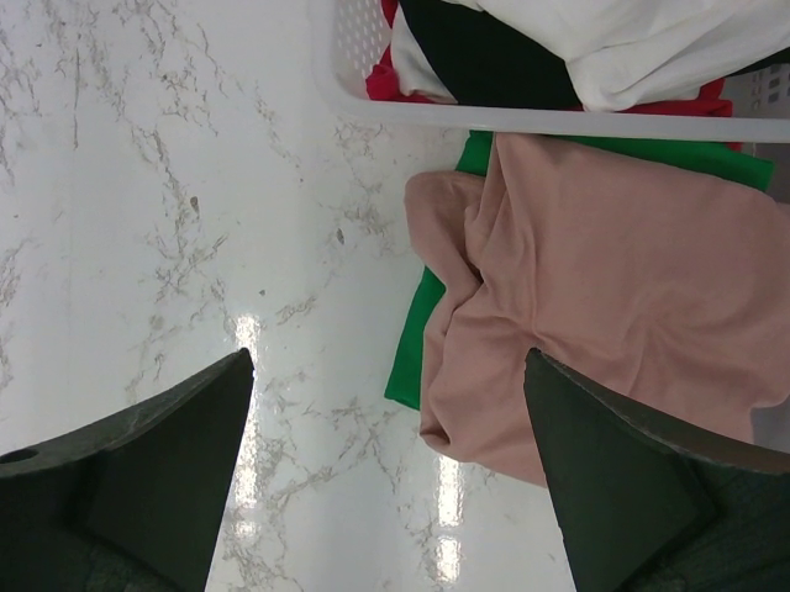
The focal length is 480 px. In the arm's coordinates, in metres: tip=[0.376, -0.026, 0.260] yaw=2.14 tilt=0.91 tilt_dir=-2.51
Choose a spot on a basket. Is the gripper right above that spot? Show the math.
Basket: at (494, 120)
Spot straight below the gripper: (413, 335)
Offset right in the image ≈ 0.052 m
Offset up in the image ≈ 0.131 m
Image right, in the arm's axes = (cos(yaw), sin(yaw)) = (cos(2.14), sin(2.14)) = (-0.539, 0.842)
Image up, in the arm's axes = (-sin(yaw), cos(yaw)) = (-0.842, -0.539)
Move = offset right × image right + offset up × image up = 0.052 × (-0.539, 0.842) + 0.131 × (-0.842, -0.539) = (-0.138, -0.027) m
Target = tip + move = (0.376, -0.026) + (-0.138, -0.027) = (0.238, -0.053) m
Length of the move = √((-0.138)² + (-0.027)²) = 0.141 m
Lined up (within 0.02 m)? 0.141 ≥ 0.02, so no
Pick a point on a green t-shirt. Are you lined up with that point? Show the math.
Green t-shirt: at (414, 358)
Spot straight below the gripper: (413, 335)
Offset right in the image ≈ 0.000 m
Offset up in the image ≈ -0.018 m
Image right, in the arm's axes = (cos(yaw), sin(yaw)) = (cos(2.14), sin(2.14)) = (-0.539, 0.842)
Image up, in the arm's axes = (-sin(yaw), cos(yaw)) = (-0.842, -0.539)
Move = offset right × image right + offset up × image up = 0.000 × (-0.539, 0.842) + (-0.018) × (-0.842, -0.539) = (0.015, 0.010) m
Target = tip + move = (0.376, -0.026) + (0.015, 0.010) = (0.391, -0.016) m
Length of the move = √(0.015² + 0.010²) = 0.018 m
Lined up (within 0.02 m)? 0.018 < 0.02, so yes
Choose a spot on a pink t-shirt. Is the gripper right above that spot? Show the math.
Pink t-shirt: at (593, 284)
Spot straight below the gripper: (413, 335)
Offset right in the image ≈ 0.117 m
Offset up in the image ≈ 0.034 m
Image right, in the arm's axes = (cos(yaw), sin(yaw)) = (cos(2.14), sin(2.14)) = (-0.539, 0.842)
Image up, in the arm's axes = (-sin(yaw), cos(yaw)) = (-0.842, -0.539)
Move = offset right × image right + offset up × image up = 0.117 × (-0.539, 0.842) + 0.034 × (-0.842, -0.539) = (-0.092, 0.080) m
Target = tip + move = (0.376, -0.026) + (-0.092, 0.080) = (0.284, 0.054) m
Length of the move = √((-0.092)² + 0.080²) = 0.122 m
Lined up (within 0.02 m)? 0.122 ≥ 0.02, so no
